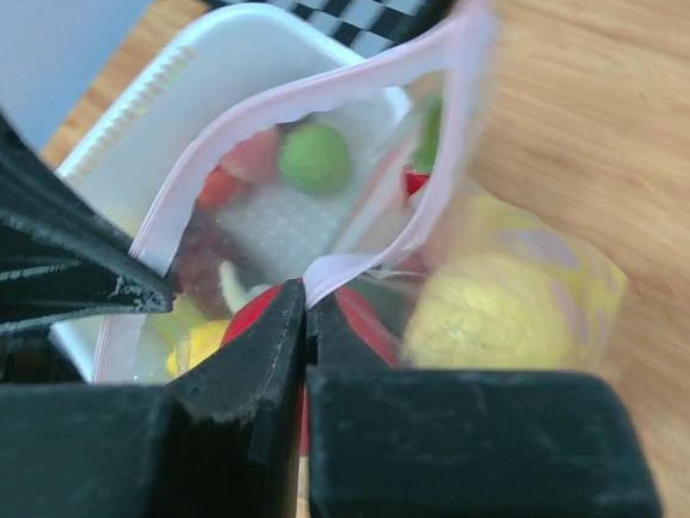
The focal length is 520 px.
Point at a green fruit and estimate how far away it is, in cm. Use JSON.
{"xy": [314, 159], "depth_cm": 50.6}
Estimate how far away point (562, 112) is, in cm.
50.2
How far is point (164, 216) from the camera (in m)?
0.20
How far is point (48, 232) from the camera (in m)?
0.18
